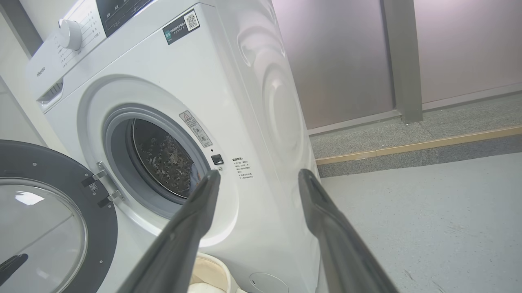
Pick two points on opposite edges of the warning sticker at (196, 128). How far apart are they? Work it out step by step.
Actual size ≈ 7.9 cm
Edge pixels: (183, 112), (209, 145)
Size in pixels = √((209 − 183)² + (145 − 112)²) = 42 px
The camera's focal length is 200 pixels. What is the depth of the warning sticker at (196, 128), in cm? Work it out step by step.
Depth = focal length × actual size / size in pixels = 200 × 7.9 / 42 = 37.6 cm
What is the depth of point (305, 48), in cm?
105.3
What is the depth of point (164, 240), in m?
0.067
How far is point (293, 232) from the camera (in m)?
0.448
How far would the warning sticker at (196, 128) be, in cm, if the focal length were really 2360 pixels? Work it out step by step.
Depth = focal length × actual size / size in pixels = 2360 × 7.9 / 42 = 443.9 cm
